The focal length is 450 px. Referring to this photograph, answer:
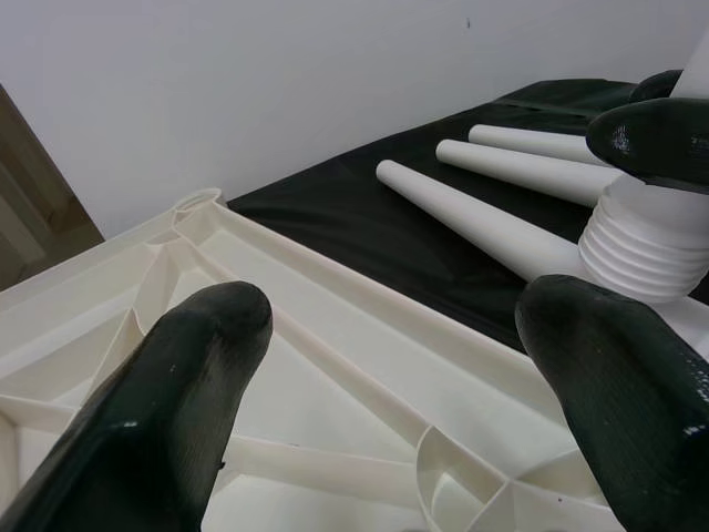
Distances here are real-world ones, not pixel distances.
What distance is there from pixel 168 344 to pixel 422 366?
172 mm

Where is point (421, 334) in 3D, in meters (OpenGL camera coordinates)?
(0.033, -0.036, -0.234)

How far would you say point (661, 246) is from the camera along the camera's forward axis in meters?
0.171

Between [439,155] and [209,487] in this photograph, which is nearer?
[209,487]

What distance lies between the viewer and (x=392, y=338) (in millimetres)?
249

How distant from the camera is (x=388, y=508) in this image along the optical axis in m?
0.170

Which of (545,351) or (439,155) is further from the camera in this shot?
(439,155)

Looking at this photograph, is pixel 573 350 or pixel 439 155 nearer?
pixel 573 350

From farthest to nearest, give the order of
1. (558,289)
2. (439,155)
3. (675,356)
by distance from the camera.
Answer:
(439,155)
(558,289)
(675,356)

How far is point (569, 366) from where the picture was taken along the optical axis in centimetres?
8.4

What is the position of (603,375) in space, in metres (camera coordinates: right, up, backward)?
(0.040, -0.018, -0.073)

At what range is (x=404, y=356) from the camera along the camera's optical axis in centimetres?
23.4

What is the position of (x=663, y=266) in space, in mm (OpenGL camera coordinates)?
(119, 0, -175)

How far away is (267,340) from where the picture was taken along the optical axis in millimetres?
101

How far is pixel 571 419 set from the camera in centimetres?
8.5

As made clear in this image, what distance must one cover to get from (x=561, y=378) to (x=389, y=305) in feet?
0.531

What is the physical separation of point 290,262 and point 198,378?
27.8cm

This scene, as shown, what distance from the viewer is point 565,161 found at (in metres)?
0.358

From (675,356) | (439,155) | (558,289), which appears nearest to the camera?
(675,356)

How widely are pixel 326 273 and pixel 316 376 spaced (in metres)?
0.078

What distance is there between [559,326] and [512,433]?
0.371ft

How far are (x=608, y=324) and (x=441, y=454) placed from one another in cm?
11.5

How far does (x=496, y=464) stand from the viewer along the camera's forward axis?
170 millimetres
